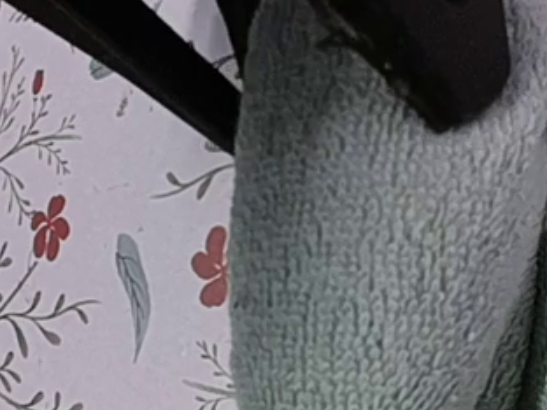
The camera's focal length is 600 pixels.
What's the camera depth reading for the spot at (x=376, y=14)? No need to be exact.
Close to 67 mm.

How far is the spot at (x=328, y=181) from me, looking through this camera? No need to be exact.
75 mm from the camera.

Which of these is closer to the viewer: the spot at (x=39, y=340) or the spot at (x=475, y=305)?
Looks like the spot at (x=475, y=305).

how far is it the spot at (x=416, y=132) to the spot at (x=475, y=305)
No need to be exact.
Best guess: 24 mm.

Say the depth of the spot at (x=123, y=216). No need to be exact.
The depth is 154 mm.

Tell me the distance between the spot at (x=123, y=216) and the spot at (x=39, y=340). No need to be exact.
49 mm or so.

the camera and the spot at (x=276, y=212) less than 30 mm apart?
No.

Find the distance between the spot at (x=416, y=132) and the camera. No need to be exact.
Maybe 74 mm.

